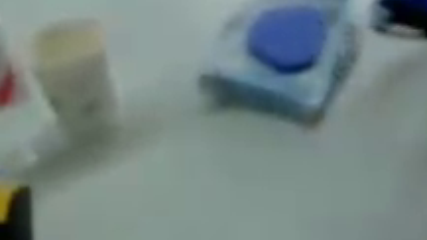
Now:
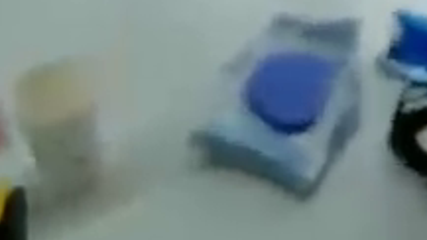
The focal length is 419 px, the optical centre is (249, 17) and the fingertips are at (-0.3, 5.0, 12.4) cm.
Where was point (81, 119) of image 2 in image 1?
[96, 63]
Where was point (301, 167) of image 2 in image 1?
[306, 97]
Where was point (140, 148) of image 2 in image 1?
[152, 99]
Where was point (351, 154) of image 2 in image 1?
[352, 83]
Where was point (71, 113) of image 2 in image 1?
[87, 58]
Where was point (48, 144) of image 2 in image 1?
[66, 92]
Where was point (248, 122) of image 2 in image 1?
[252, 66]
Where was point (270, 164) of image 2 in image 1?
[276, 97]
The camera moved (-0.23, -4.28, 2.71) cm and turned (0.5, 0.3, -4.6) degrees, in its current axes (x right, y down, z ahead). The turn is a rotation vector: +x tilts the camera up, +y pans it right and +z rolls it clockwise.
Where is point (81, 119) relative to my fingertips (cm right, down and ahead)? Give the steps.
In image 1: (96, 63)
Lens distortion: too large to triangulate
Depth: about 26.6 cm
Right of the camera: about -11.6 cm
Down from the camera: about 7.0 cm
Offset = (right, down, depth) - fingertips = (-11.6, 7.0, 26.6) - (-0.3, 5.0, 12.4) = (-11.3, 2.0, 14.2) cm
Would closing now pinch that exact spot? no
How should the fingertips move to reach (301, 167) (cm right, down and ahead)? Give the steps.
In image 1: (306, 97)
Lens distortion: too large to triangulate
Depth: about 30.5 cm
Right of the camera: about 4.0 cm
Down from the camera: about 11.5 cm
Offset = (right, down, depth) - fingertips = (4.0, 11.5, 30.5) - (-0.3, 5.0, 12.4) = (4.3, 6.5, 18.1) cm
Would closing now pinch that exact spot? no
